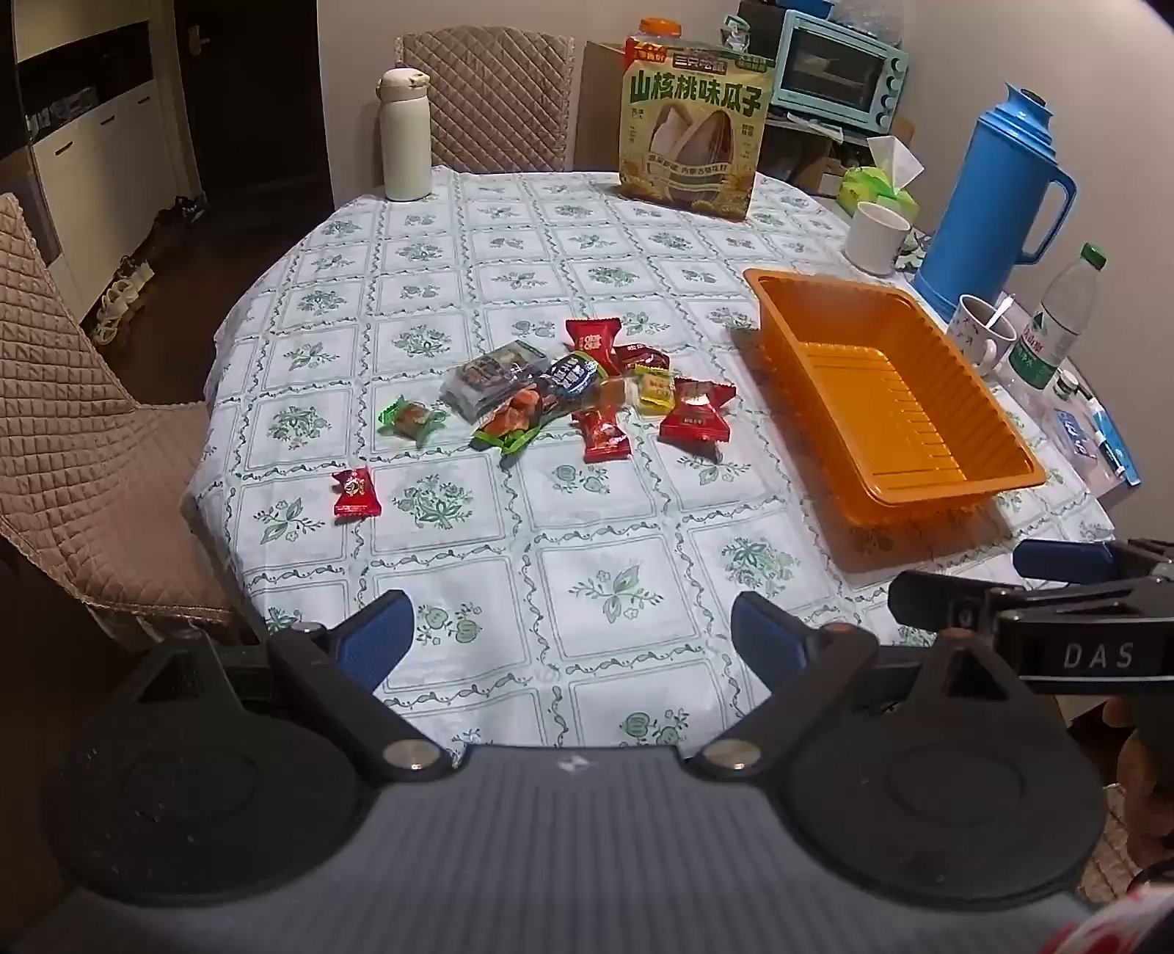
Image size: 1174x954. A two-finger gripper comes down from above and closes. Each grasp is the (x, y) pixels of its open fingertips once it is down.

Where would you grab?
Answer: [[393, 442], [424, 403]]

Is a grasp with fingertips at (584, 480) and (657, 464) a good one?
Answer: No

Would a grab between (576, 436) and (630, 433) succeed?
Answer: Yes

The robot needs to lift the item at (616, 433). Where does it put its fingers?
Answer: [[565, 440], [637, 430]]

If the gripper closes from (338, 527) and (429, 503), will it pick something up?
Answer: No

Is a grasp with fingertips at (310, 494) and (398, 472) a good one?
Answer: Yes

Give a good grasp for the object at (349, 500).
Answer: [[312, 503], [405, 487]]

